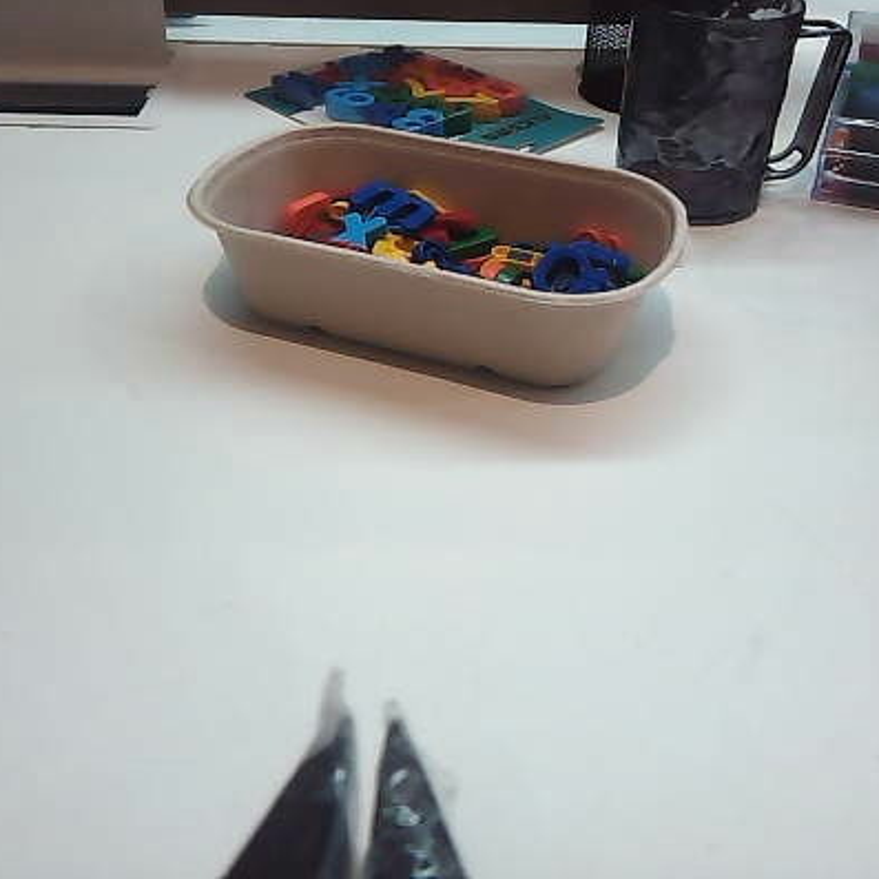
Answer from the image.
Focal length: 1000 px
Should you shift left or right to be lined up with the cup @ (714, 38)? Right
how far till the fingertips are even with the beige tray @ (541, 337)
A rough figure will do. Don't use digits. Nine inches
